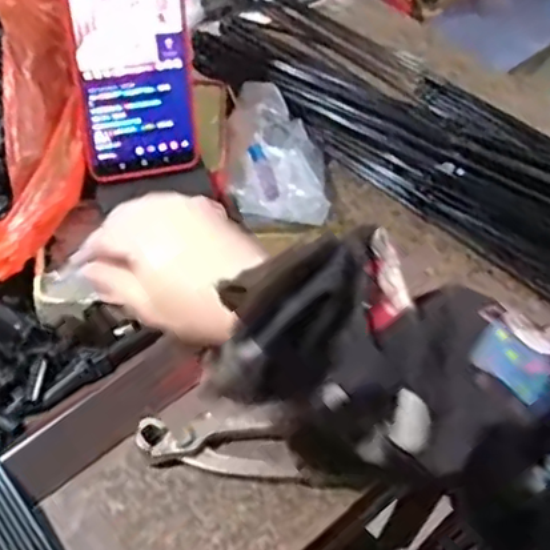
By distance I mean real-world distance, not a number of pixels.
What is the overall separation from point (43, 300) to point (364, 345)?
0.225m

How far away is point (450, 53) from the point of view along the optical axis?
2.382 ft

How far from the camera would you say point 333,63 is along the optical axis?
68.7 cm

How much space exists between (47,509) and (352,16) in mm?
555

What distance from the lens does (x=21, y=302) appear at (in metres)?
0.511

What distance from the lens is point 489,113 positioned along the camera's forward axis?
64.8 cm

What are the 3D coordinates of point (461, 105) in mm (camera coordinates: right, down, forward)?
(152, -142, 651)

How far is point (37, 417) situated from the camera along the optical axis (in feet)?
1.529

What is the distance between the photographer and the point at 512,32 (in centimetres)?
89.2

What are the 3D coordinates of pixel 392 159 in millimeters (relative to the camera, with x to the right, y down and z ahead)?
(89, -91, 608)

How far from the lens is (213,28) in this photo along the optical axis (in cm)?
71.1

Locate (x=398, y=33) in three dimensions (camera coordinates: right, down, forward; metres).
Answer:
(0.121, -0.239, 0.762)

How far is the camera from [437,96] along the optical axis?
0.660 m

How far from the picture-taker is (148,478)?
46.2cm
